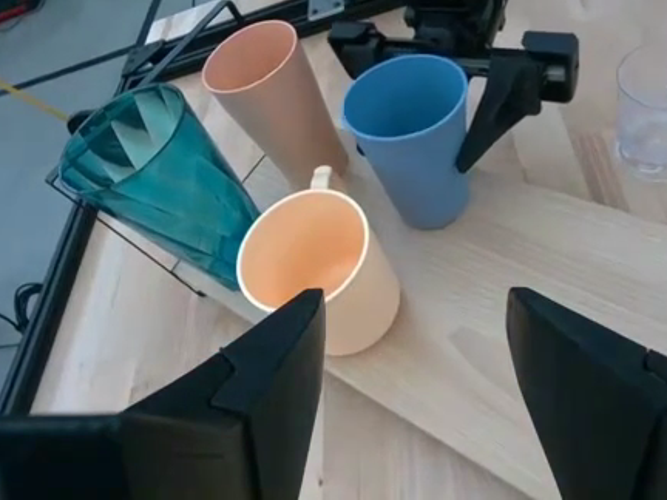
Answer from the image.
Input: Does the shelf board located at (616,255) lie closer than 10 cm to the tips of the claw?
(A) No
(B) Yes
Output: A
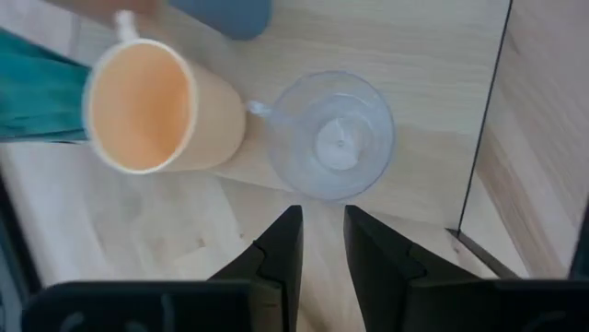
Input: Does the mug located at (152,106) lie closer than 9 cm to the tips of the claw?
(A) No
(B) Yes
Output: A
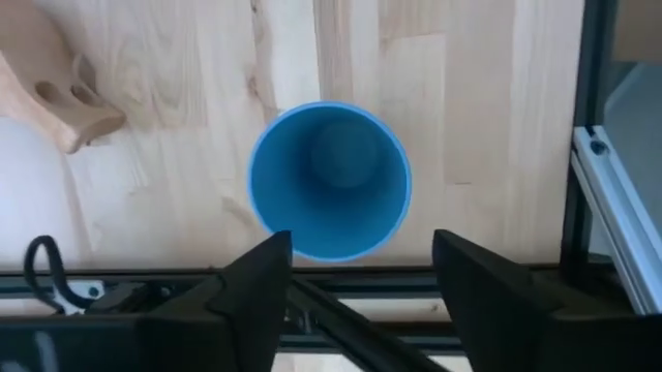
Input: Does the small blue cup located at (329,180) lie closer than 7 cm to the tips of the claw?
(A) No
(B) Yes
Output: A
